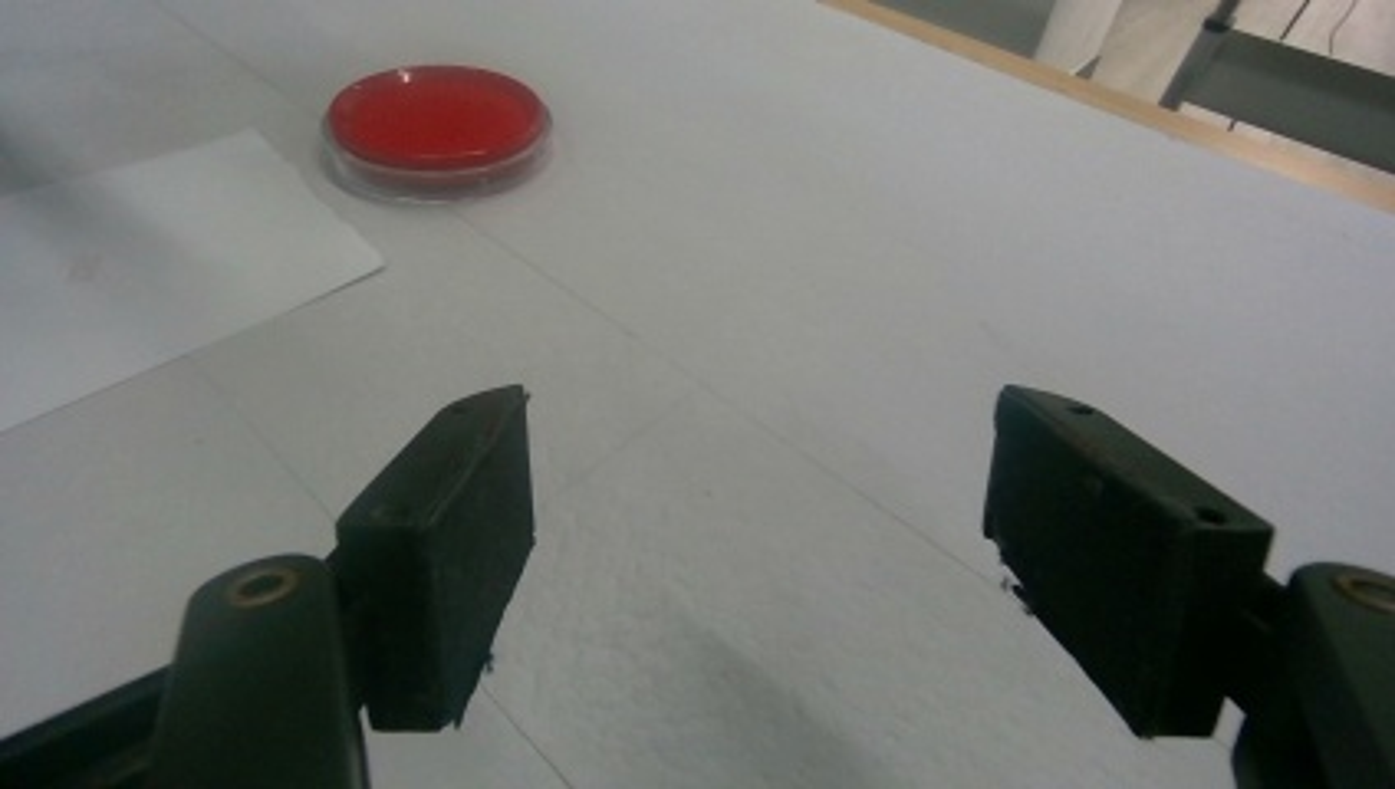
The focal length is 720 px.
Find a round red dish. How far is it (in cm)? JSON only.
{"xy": [432, 126], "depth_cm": 25.5}
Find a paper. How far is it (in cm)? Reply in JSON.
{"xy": [166, 251], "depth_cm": 21.3}
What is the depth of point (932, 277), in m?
0.243
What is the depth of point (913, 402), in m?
0.200
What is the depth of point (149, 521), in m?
0.152
